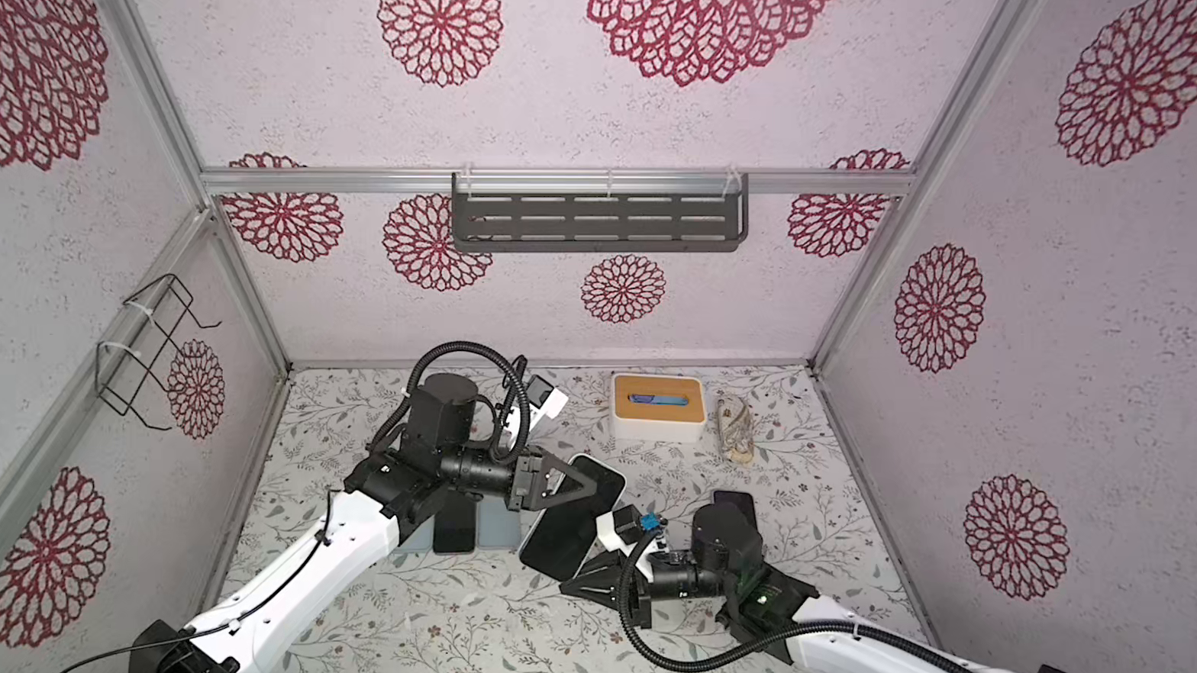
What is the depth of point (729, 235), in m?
0.949
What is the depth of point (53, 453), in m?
0.624
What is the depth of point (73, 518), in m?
0.708
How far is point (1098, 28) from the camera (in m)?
0.667
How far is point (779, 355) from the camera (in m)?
1.282
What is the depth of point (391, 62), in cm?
81.7
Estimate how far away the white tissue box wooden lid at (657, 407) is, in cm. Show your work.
Actual span ~ 18.7 cm
Endpoints: (608, 407), (706, 407)
Apparent span = 706 - 608 = 98 px
Focal length ~ 570 px
Depth = focal length * actual span / apparent span = 570 * 18.7 / 98 = 108.8 cm
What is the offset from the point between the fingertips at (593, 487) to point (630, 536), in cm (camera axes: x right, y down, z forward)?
3.2, 4.5, -5.4
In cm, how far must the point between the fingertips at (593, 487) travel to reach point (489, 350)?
22.2
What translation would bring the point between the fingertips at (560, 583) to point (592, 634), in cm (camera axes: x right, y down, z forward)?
6.1, 13.4, 18.9
